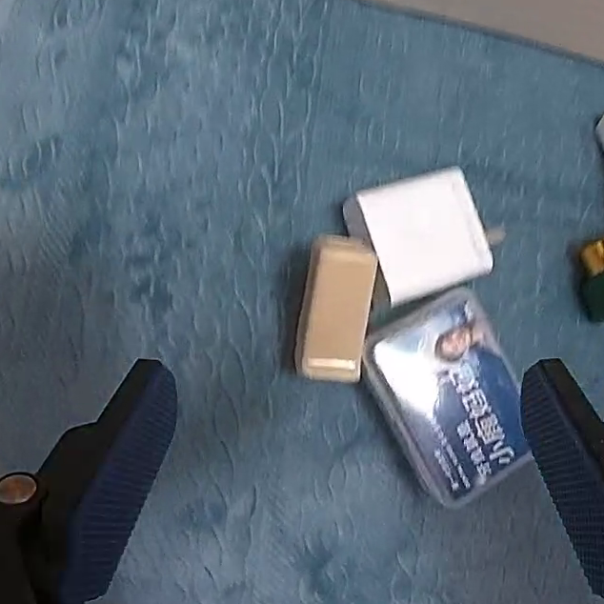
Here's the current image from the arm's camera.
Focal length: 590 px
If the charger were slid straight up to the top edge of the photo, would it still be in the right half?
yes
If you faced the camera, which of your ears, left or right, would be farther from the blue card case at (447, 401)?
right
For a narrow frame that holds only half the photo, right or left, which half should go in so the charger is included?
right
